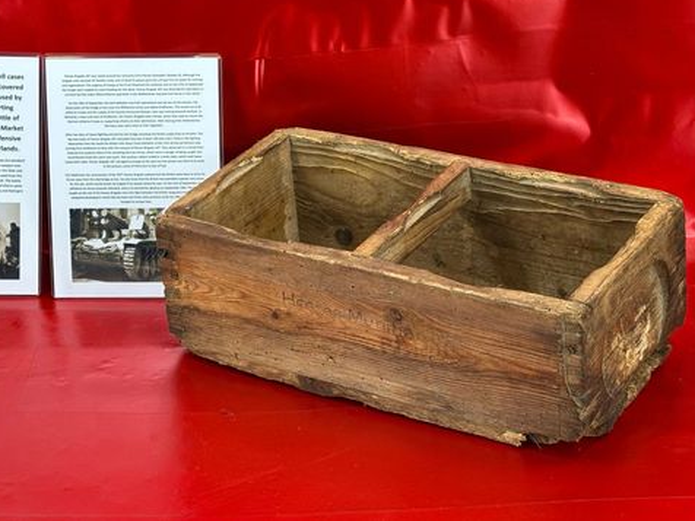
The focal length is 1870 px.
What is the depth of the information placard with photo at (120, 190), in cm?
271.9
